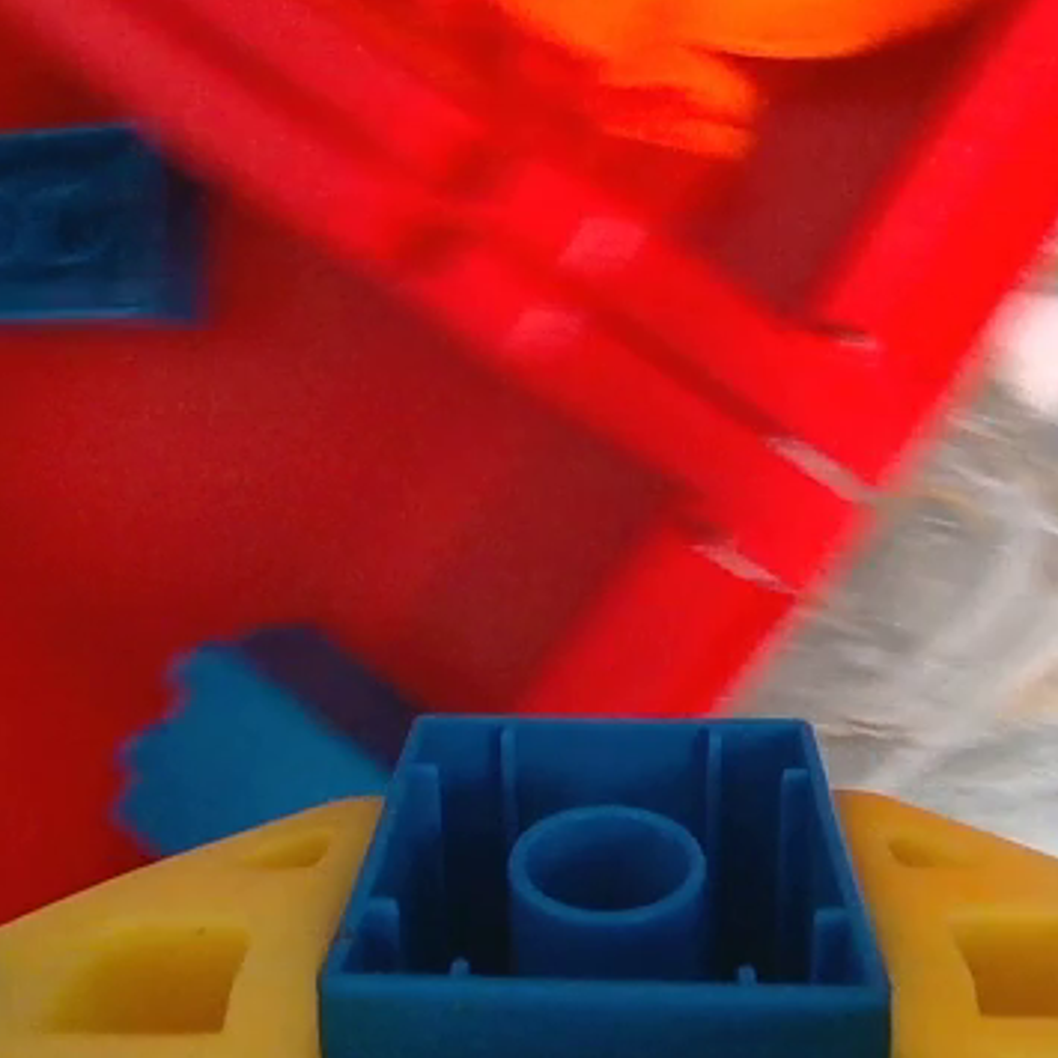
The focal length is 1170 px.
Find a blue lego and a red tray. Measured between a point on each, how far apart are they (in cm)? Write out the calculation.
Blue lego: pixel (609, 940), depth ≈ 6.8 cm
Red tray: pixel (537, 439), depth ≈ 19.6 cm
Gap across the image ≈ 2.9 cm
Depth gap = 19.6 − 6.8 = 12.8 cm
Total distance = √(gap across the image² + depth gap²) = √(2.9² + 12.8²) = 13.1 cm
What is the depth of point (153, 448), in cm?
21.1
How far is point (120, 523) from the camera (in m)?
0.211
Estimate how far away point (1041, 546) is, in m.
0.182
